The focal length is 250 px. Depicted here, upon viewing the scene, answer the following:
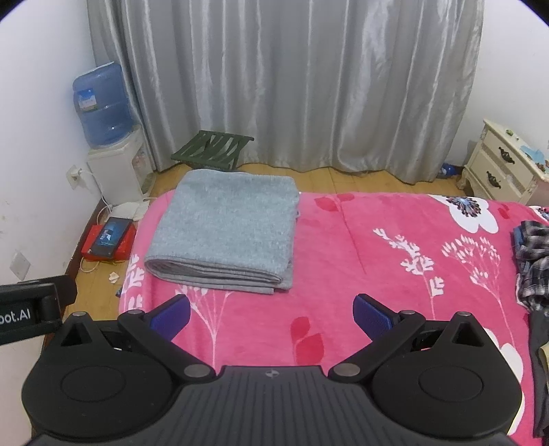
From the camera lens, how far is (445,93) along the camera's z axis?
102.0 cm

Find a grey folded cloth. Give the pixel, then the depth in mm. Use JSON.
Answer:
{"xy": [230, 226], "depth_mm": 429}

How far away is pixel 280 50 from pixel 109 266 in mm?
1281

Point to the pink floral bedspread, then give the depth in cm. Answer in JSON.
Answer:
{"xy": [360, 240], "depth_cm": 48.9}

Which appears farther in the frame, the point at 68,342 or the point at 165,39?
the point at 165,39

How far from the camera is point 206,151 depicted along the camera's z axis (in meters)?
1.091

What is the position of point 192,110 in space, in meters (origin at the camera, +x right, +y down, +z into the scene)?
(-0.428, -0.640, 1.184)

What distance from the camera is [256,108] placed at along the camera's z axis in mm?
1230

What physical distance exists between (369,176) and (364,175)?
36 millimetres

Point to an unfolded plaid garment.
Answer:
(534,264)

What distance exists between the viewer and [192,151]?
1.087 metres

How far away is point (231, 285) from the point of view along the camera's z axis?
1.308 feet

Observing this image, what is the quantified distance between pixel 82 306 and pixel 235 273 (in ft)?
3.081

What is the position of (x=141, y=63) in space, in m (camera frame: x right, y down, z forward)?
(-0.653, -0.834, 0.932)

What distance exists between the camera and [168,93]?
1.106m

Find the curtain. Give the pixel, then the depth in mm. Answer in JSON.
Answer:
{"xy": [292, 86], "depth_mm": 1120}

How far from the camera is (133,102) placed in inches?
41.66

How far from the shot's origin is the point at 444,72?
0.931 metres

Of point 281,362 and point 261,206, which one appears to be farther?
point 261,206

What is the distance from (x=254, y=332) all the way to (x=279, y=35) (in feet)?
3.981

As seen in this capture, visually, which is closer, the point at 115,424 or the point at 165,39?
the point at 115,424
